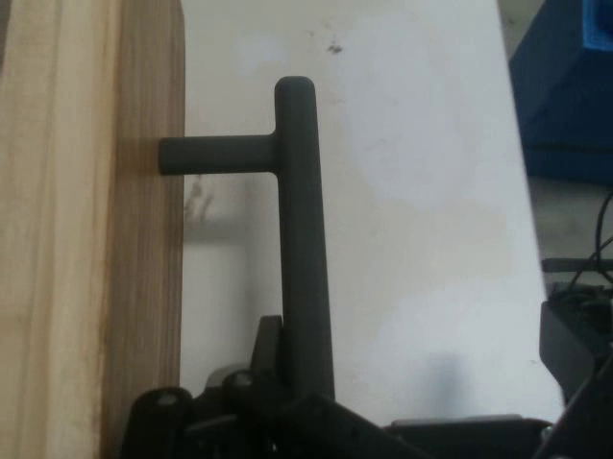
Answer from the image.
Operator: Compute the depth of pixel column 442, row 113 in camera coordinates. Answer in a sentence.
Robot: Along the camera's viewing axis, pixel column 442, row 113 is 29 cm out.
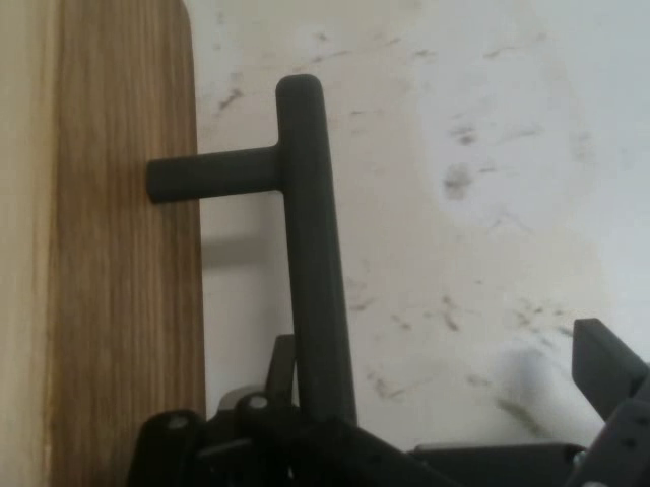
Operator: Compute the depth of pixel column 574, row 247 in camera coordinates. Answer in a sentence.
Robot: Along the camera's viewing axis, pixel column 574, row 247 is 23 cm out.
